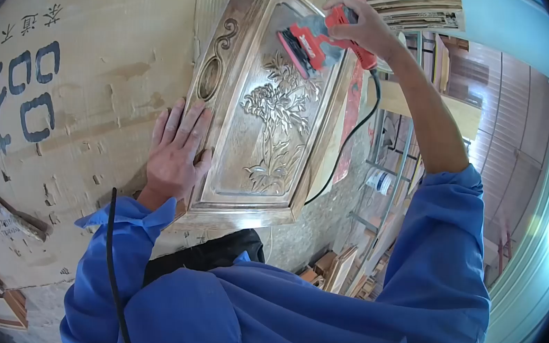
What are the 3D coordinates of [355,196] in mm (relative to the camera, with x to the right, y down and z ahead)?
(1166, 366, 2882)

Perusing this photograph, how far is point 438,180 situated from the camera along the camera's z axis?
0.233 m

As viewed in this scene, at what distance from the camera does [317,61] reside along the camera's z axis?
32.9 centimetres

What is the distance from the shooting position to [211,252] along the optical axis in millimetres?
467

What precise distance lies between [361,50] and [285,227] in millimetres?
1890

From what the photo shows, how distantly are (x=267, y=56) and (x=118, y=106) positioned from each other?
272mm

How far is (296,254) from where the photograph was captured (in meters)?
2.521

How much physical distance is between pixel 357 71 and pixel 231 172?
1.695 feet

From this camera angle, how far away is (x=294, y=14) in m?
0.341

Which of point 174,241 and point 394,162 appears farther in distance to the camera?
point 394,162

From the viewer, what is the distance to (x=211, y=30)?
283 mm

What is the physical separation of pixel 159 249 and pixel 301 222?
1.928 metres

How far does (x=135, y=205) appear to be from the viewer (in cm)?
24.7

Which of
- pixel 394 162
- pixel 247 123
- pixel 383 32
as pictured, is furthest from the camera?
pixel 394 162

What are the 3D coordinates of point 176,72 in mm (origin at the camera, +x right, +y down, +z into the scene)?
(-152, -155, 282)

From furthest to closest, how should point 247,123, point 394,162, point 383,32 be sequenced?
point 394,162
point 247,123
point 383,32

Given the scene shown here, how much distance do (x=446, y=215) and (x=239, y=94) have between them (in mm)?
368

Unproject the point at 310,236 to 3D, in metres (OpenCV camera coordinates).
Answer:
(0.458, 0.803, 2.532)

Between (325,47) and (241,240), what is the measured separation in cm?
50.6

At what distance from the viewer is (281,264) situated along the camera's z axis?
241.3cm

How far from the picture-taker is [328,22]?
0.274 meters
